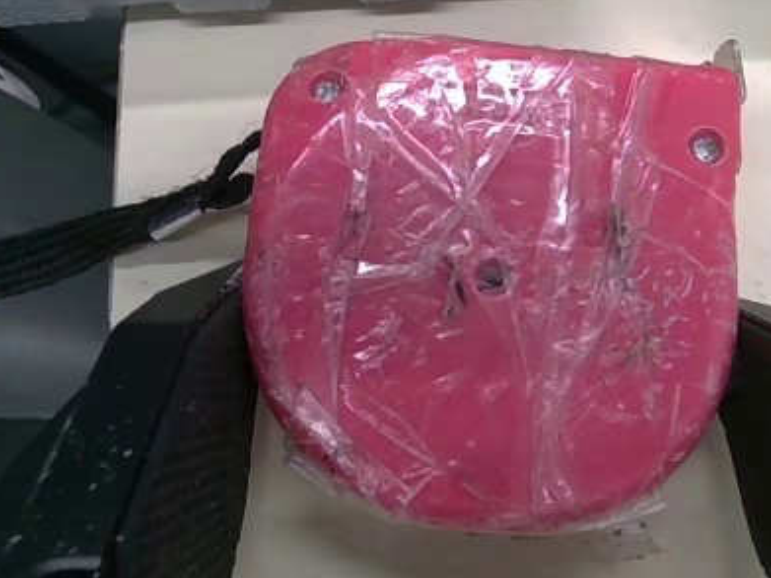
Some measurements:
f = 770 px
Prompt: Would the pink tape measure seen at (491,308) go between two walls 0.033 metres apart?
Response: No.

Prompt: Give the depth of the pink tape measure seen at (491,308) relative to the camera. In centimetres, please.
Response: 8.3 centimetres.

